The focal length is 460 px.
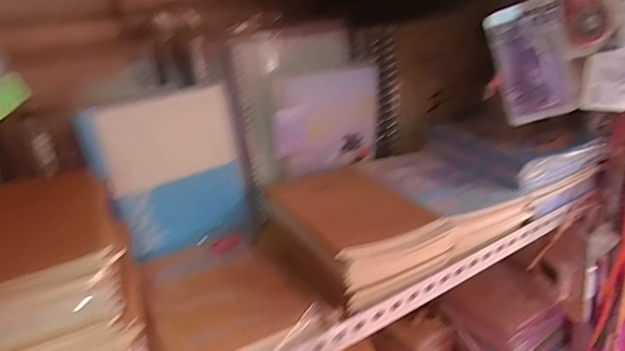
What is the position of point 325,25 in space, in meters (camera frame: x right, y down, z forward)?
(0.023, -0.277, 0.854)

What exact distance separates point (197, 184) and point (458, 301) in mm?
552

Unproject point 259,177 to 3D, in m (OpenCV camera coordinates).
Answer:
(-0.076, 0.003, 0.666)

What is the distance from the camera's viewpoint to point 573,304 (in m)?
0.655

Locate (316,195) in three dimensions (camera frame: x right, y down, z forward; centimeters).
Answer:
(0.6, 2.7, 62.6)

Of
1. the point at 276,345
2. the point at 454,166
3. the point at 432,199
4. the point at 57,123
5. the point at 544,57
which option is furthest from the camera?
the point at 454,166

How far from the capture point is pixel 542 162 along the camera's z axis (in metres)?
0.594

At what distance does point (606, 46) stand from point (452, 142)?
0.860ft

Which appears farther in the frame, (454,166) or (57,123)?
(454,166)

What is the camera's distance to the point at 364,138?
72.1 cm

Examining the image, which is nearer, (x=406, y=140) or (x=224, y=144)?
(x=224, y=144)

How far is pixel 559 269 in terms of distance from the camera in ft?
2.192

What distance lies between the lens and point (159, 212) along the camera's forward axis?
579 mm

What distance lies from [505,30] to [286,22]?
47.0 centimetres

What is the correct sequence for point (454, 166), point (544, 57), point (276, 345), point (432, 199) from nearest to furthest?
point (276, 345) → point (544, 57) → point (432, 199) → point (454, 166)

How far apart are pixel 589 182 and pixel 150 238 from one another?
0.614 metres

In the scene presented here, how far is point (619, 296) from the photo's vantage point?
27.13 inches

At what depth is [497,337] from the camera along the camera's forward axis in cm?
77.2

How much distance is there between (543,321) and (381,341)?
290 millimetres

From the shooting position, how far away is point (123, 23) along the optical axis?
656mm

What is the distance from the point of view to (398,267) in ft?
1.643

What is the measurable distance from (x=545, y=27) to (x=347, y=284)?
344mm

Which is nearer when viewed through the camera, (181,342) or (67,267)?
(67,267)
